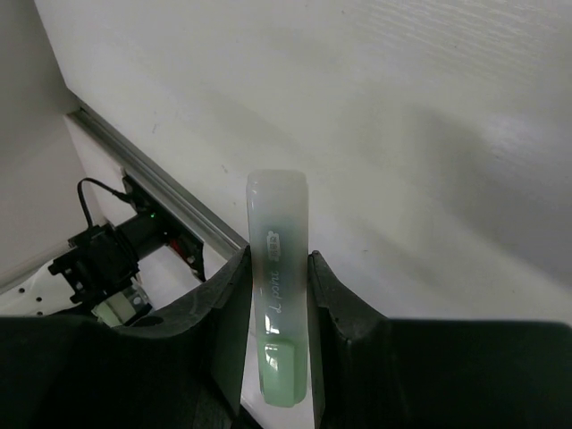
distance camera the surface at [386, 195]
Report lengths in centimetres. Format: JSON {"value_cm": 22.5}
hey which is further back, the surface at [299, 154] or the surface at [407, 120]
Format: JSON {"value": "surface at [299, 154]"}
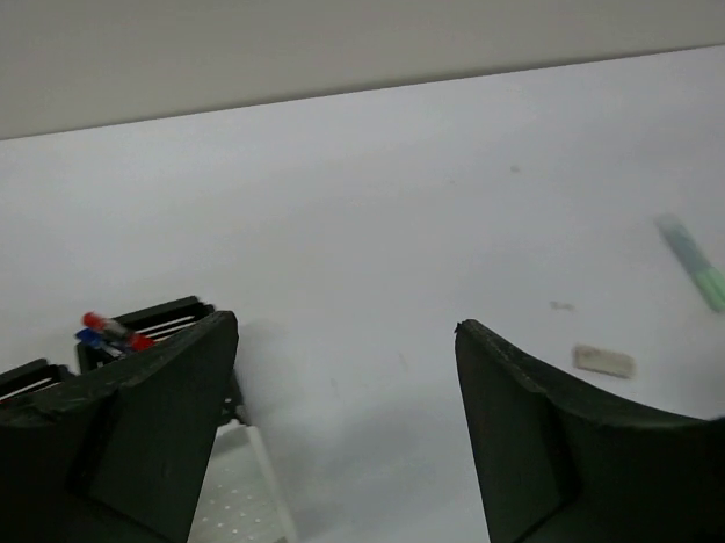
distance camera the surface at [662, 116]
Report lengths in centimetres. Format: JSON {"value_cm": 59.5}
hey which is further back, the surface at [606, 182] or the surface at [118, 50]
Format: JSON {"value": "surface at [606, 182]"}
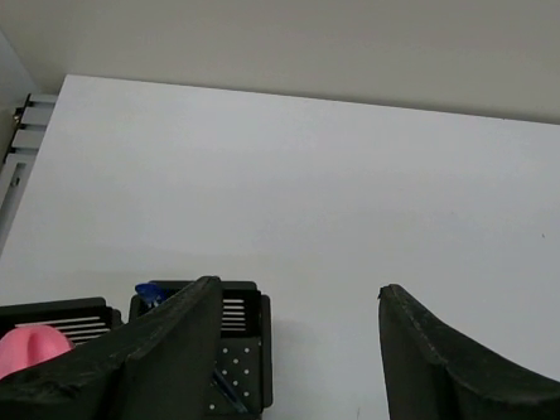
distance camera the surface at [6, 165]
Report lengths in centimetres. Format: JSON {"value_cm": 50.0}
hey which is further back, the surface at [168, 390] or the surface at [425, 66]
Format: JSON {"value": "surface at [425, 66]"}
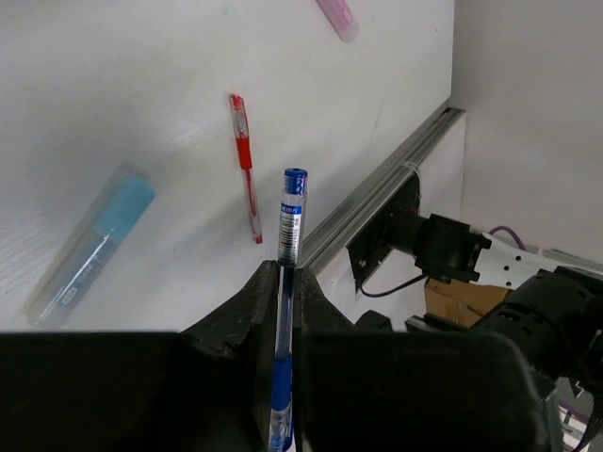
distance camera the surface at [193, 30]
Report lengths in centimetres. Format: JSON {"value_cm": 26.7}
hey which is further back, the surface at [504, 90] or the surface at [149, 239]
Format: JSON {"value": "surface at [504, 90]"}
